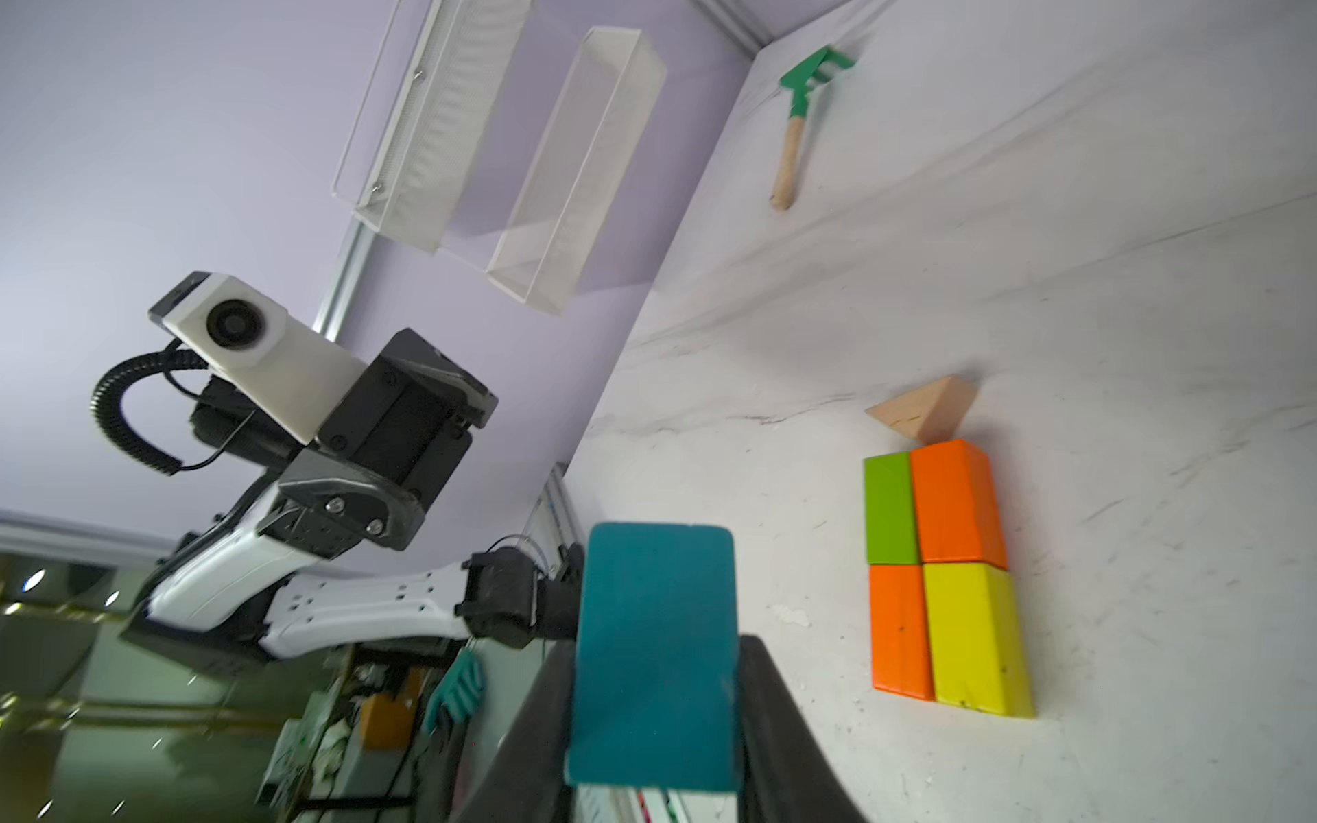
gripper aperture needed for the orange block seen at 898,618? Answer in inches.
1.1 inches

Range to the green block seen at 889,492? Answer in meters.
0.273 meters

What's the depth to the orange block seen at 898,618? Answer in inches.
9.7 inches

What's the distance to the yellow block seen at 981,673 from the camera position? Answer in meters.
0.210 meters

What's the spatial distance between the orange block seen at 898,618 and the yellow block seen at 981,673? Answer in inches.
1.6 inches

